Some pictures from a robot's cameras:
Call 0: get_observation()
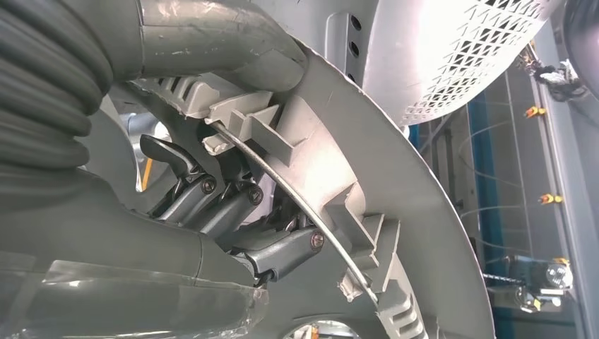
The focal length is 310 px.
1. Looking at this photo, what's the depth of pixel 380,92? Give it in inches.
about 8.0 inches
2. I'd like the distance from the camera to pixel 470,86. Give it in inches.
about 8.7 inches
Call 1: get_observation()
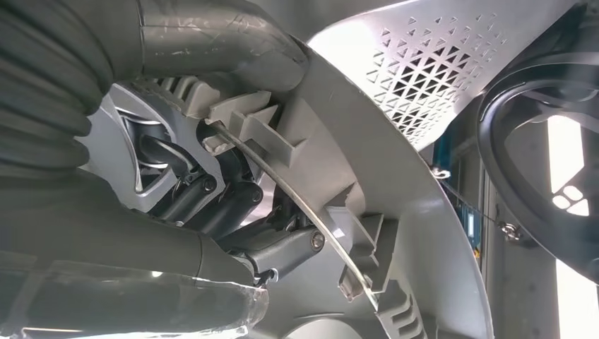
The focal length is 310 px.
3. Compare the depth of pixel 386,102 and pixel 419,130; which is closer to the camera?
pixel 386,102
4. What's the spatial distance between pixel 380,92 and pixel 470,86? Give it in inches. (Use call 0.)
about 3.0 inches
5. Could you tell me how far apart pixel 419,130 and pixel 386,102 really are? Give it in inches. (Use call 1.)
about 2.1 inches
